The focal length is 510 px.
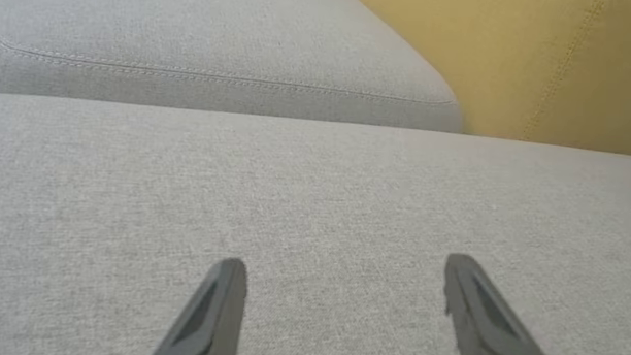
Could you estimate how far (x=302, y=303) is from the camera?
0.655 feet

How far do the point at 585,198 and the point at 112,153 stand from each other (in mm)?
317

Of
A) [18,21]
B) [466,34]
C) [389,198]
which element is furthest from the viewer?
[466,34]

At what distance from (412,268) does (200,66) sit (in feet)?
1.172

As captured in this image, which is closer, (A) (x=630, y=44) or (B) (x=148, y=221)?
(B) (x=148, y=221)

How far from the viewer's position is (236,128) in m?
0.337

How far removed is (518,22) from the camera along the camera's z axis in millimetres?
643

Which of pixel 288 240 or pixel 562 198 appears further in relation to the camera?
pixel 562 198

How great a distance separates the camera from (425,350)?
0.631ft

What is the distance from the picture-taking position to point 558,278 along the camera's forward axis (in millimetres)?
254

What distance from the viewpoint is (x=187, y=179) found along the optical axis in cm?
26.1

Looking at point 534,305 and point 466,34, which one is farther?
point 466,34

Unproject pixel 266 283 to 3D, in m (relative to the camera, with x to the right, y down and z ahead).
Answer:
(-0.020, 0.043, 0.204)

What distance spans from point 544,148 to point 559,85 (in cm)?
19.3

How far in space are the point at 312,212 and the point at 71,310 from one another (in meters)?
0.120

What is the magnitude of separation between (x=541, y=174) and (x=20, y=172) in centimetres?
34.5

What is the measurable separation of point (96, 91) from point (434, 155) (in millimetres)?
311

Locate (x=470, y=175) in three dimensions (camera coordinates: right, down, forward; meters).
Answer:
(0.107, -0.001, 0.345)

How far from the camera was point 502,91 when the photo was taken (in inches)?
25.96

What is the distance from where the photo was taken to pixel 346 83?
0.579 meters

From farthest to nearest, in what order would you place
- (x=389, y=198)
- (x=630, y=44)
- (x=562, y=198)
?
(x=630, y=44) → (x=562, y=198) → (x=389, y=198)

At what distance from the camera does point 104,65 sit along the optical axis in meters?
0.481

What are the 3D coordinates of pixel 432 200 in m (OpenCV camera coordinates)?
(0.070, 0.014, 0.298)
